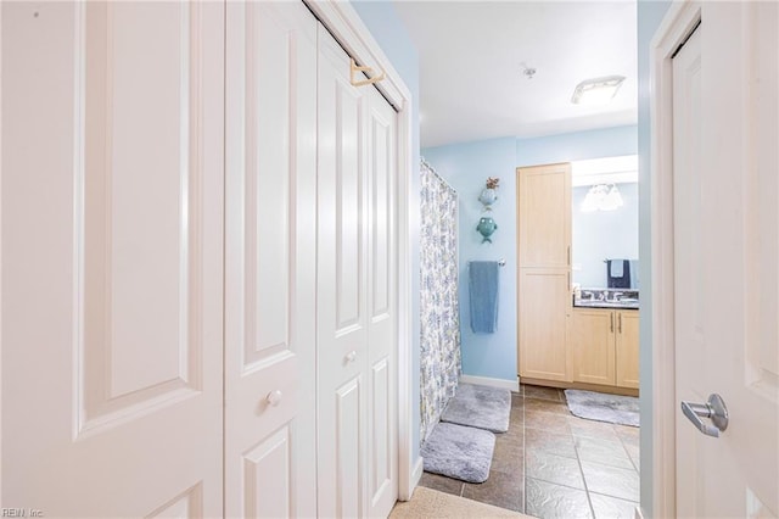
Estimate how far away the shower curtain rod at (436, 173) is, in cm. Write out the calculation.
Opposite edges: (420, 160), (455, 194)
True size ≈ 36.8 cm
Size in pixels = sqrt((455 - 420)^2 + (194 - 160)^2) = 49 px
Focal length ≈ 320 px
Depth = focal length * true size / size in pixels = 320 * 36.8 / 49 = 240.3 cm
